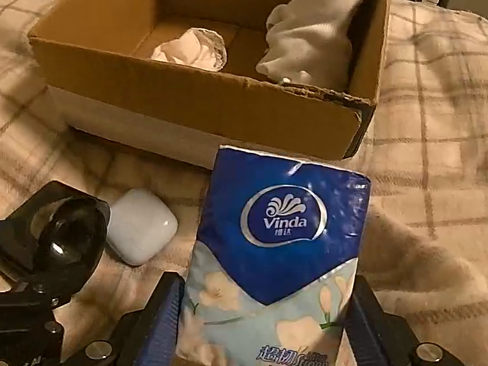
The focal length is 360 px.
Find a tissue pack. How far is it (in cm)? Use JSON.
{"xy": [275, 250], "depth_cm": 10.9}
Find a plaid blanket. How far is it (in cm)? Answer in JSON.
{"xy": [480, 245], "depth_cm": 17.9}
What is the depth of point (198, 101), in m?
0.190
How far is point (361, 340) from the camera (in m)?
0.092
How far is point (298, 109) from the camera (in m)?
0.179
